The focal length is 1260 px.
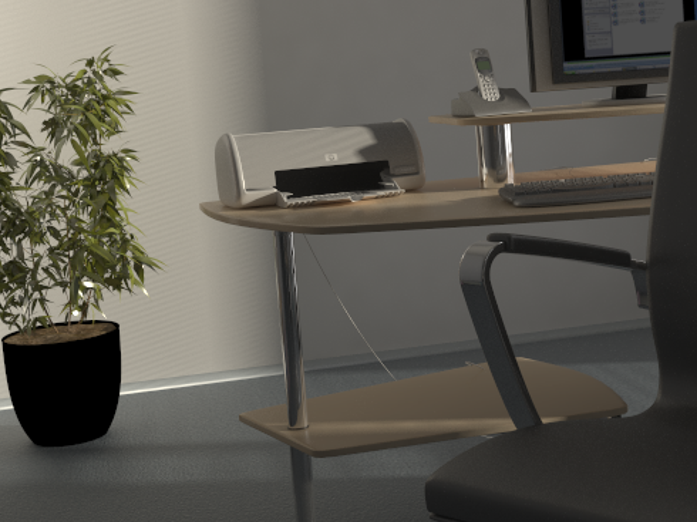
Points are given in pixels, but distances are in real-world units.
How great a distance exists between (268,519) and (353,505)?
0.65 ft

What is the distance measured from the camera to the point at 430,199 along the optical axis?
2.60m

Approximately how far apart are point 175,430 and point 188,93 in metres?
1.14

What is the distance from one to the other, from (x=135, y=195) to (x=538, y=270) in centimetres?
143

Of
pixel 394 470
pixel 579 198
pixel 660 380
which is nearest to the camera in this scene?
pixel 660 380

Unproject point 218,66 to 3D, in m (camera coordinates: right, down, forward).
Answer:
(-0.44, -0.65, 4.24)

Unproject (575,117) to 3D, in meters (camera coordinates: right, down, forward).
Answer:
(0.48, -0.30, 2.65)

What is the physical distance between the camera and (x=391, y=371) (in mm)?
4275

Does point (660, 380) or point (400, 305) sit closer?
point (660, 380)

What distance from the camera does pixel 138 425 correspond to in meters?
3.89

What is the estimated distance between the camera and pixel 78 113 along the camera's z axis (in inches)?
144

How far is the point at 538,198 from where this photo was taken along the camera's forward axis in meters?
2.34

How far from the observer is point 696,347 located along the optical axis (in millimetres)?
1761

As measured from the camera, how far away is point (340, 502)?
3042 millimetres

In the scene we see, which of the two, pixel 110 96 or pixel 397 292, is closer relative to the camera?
pixel 110 96

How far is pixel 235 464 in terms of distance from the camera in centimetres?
342

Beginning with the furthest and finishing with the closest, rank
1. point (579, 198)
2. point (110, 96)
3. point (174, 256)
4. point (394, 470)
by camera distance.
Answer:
point (174, 256) → point (110, 96) → point (394, 470) → point (579, 198)

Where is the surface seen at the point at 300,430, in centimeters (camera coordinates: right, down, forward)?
(-10, 35, 265)

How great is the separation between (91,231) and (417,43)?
1281mm

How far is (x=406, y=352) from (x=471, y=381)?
1.55m

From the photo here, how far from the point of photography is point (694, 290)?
68.2 inches

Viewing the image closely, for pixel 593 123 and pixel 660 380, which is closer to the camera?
pixel 660 380

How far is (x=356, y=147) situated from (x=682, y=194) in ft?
3.69
